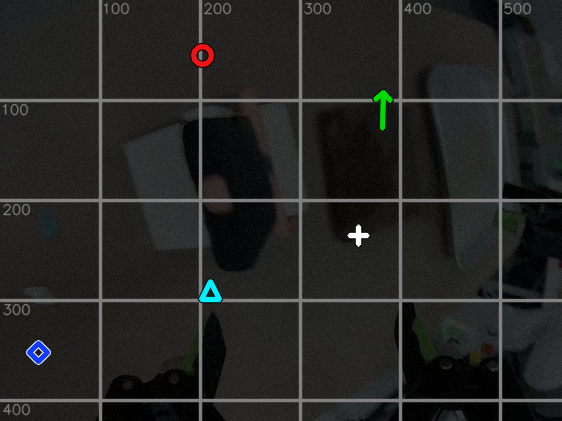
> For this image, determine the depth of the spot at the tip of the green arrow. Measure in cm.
41.0
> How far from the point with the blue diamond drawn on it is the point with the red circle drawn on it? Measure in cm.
34.9
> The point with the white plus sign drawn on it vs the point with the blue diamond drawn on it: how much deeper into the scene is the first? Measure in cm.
15.9
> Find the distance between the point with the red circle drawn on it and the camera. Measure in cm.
28.8
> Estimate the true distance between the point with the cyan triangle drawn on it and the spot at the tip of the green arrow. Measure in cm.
34.5
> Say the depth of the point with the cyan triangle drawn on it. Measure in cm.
32.1
